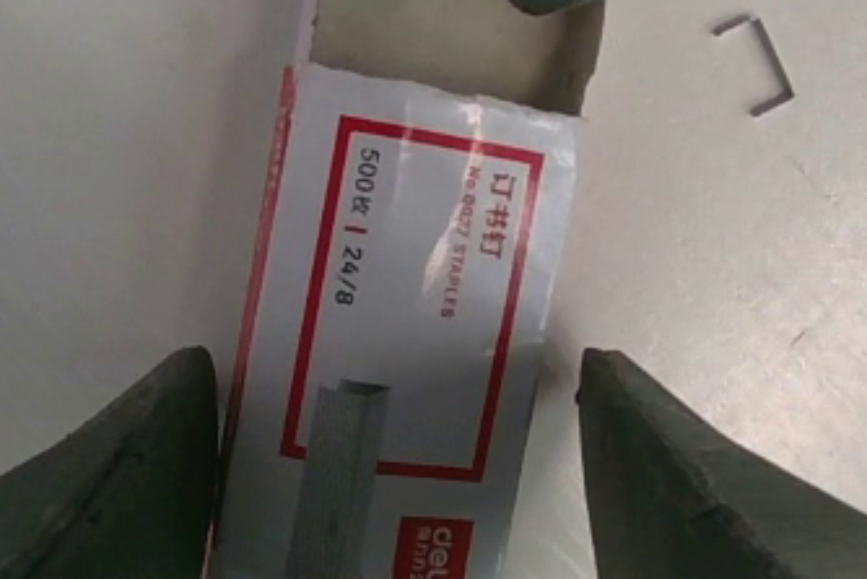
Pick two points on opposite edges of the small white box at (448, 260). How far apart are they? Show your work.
True size ~ 3.7 cm
Endpoints: (261, 228), (553, 279)
Apparent size = sqrt((553 - 261)**2 + (279 - 228)**2) = 296 px
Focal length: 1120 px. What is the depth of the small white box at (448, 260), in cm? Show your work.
Distance from the camera = focal length * true size / apparent size = 1120 * 3.7 / 296 = 14.0 cm
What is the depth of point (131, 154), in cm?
15.0
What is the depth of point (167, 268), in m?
0.152
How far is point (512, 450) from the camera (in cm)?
14.2
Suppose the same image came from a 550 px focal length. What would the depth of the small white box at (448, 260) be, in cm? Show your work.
Distance from the camera = focal length * true size / apparent size = 550 * 3.7 / 296 = 6.9 cm
